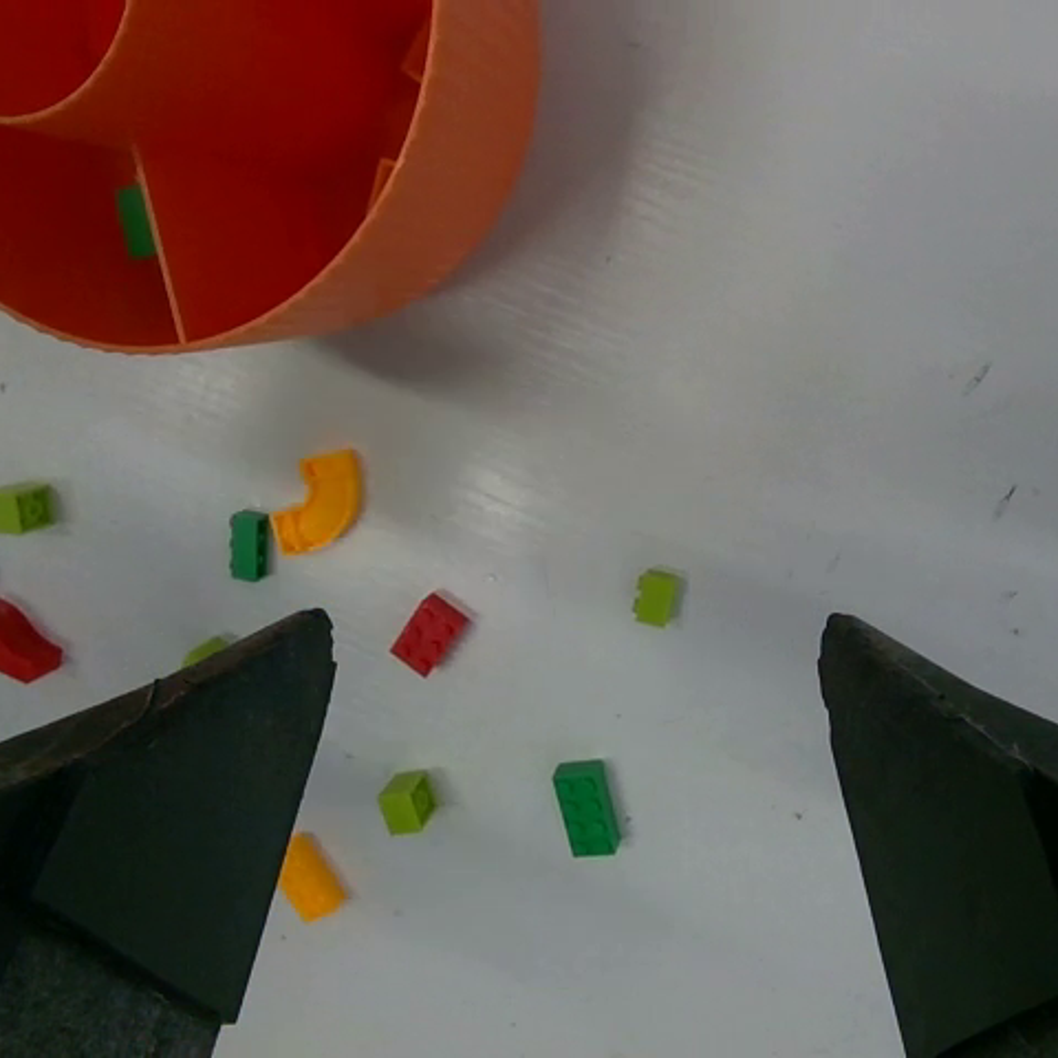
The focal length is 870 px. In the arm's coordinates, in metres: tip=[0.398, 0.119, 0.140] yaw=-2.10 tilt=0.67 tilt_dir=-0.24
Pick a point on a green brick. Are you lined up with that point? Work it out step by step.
Green brick: pixel (578, 781)
Spot straight below the gripper: (680, 489)
Offset right in the picture ≈ -0.031 m
Offset up in the picture ≈ -0.101 m
Picture right, in the arm's axes = (cos(yaw), sin(yaw)) = (cos(-2.10), sin(-2.10)) = (-0.505, -0.863)
Picture up, in the arm's axes = (-sin(yaw), cos(yaw)) = (0.863, -0.505)
Move = offset right × picture right + offset up × picture up = -0.031 × (-0.505, -0.863) + (-0.101) × (0.863, -0.505) = (-0.072, 0.078) m
Target = tip + move = (0.398, 0.119) + (-0.072, 0.078) = (0.326, 0.197) m
Distance to move = √((-0.072)² + 0.078²) = 0.106 m
Lined up (within 0.02 m)? 0.106 ≥ 0.02, so no
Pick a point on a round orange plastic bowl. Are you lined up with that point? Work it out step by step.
Round orange plastic bowl: pixel (325, 155)
Spot straight below the gripper: (680, 489)
Offset right in the picture ≈ -0.089 m
Offset up in the picture ≈ 0.094 m
Picture right, in the arm's axes = (cos(yaw), sin(yaw)) = (cos(-2.10), sin(-2.10)) = (-0.505, -0.863)
Picture up, in the arm's axes = (-sin(yaw), cos(yaw)) = (0.863, -0.505)
Move = offset right × picture right + offset up × picture up = -0.089 × (-0.505, -0.863) + 0.094 × (0.863, -0.505) = (0.126, 0.029) m
Target = tip + move = (0.398, 0.119) + (0.126, 0.029) = (0.524, 0.148) m
Distance to move = √(0.126² + 0.029²) = 0.129 m
Lined up (within 0.02 m)? 0.129 ≥ 0.02, so no
